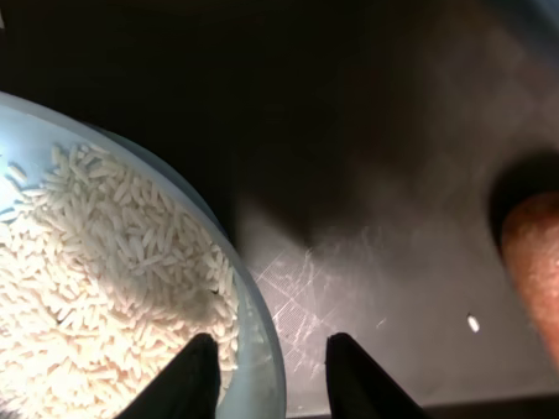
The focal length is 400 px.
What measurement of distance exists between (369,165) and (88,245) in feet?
0.255

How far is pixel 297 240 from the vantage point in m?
0.118

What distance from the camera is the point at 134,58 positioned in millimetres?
99

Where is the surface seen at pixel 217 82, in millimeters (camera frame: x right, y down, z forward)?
(-16, -33, 103)

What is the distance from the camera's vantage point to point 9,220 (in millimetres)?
102

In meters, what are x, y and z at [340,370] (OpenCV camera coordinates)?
(0.011, 0.030, 0.075)

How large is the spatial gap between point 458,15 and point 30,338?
14.1 cm

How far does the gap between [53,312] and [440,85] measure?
0.119 m

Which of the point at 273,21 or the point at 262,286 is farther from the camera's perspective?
the point at 262,286

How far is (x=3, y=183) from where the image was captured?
0.099 meters

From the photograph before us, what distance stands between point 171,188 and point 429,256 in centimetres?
7.8

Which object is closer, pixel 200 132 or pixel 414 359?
pixel 200 132

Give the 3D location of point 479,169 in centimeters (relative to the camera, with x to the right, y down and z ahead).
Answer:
(5.6, -1.1, 11.5)

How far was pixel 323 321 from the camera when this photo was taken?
0.127 m

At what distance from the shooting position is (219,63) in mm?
101

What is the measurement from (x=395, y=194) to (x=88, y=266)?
0.086m

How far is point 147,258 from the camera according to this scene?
0.102 m

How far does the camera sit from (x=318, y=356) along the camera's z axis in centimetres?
13.1

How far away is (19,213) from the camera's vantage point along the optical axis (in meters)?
0.101

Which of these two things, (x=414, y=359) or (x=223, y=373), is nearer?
(x=223, y=373)

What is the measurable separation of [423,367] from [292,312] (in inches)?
1.98
